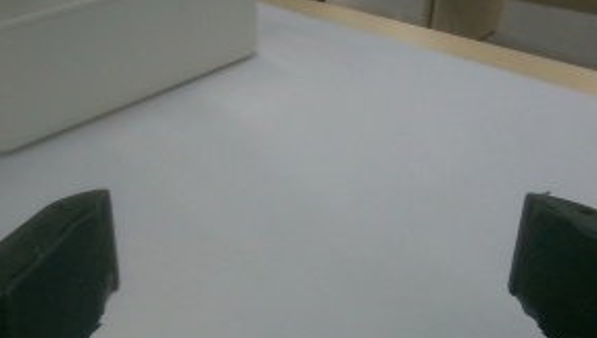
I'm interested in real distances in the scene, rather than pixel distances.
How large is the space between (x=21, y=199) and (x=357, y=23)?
0.428 m

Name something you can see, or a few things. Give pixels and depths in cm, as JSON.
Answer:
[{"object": "white bin", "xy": [88, 32], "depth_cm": 33.3}]

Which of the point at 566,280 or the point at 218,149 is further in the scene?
the point at 218,149

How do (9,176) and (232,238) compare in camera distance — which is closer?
(232,238)

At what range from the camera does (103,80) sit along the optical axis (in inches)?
14.04

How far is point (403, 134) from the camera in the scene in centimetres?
33.9

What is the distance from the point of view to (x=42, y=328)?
2.43 inches

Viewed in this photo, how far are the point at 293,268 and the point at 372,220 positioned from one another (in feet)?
0.191

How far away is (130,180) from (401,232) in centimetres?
18.2

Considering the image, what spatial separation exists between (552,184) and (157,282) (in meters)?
0.242

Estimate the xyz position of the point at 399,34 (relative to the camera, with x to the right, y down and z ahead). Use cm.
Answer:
(11.8, -15.8, 54.3)

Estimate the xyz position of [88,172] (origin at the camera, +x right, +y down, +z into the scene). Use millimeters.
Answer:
(-149, 2, 314)

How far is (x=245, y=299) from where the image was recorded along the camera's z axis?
0.741ft

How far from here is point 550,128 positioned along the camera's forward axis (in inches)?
13.33

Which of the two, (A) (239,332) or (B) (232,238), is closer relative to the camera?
(A) (239,332)

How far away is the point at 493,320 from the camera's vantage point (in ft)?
0.700

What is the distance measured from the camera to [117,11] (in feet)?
1.115

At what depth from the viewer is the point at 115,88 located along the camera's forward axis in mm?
367
